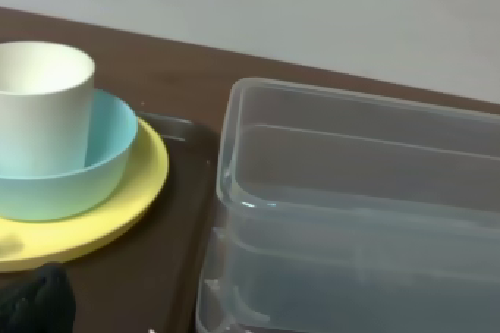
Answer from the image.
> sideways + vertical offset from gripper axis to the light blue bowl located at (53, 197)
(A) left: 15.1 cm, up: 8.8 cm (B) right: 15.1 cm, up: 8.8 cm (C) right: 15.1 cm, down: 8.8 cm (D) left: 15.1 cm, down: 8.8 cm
D
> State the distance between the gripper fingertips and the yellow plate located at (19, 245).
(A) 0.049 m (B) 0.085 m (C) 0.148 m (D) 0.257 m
D
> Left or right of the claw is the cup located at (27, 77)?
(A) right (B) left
B
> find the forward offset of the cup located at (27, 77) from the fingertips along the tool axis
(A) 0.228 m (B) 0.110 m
A
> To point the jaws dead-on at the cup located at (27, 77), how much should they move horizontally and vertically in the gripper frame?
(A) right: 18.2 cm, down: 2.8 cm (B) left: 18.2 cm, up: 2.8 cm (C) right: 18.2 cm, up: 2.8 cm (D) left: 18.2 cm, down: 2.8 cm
D
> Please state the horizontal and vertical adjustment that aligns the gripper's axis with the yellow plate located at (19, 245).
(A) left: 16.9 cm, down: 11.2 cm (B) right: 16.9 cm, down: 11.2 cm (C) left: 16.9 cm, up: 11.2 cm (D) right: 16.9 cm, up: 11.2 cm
A
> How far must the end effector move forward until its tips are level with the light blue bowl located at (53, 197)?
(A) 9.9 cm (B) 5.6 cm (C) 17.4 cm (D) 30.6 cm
C
